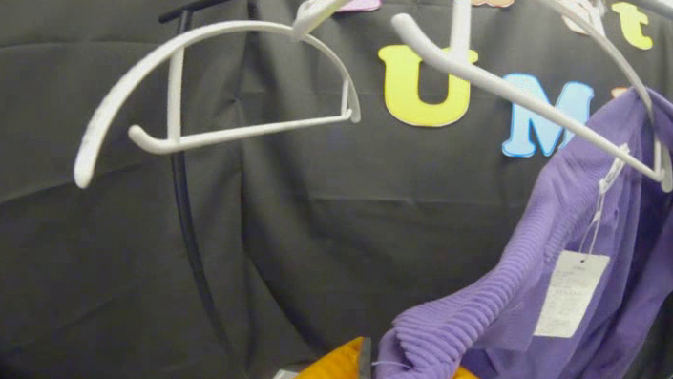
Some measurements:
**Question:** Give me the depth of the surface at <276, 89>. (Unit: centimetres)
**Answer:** 99.5cm

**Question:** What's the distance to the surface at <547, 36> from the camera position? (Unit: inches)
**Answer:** 29.5in

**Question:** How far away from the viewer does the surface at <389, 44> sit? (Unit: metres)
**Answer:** 0.932m

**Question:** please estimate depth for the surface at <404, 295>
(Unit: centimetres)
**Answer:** 104.0cm

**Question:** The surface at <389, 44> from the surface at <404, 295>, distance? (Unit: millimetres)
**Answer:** 1023mm

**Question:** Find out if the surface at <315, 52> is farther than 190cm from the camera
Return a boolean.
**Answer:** False

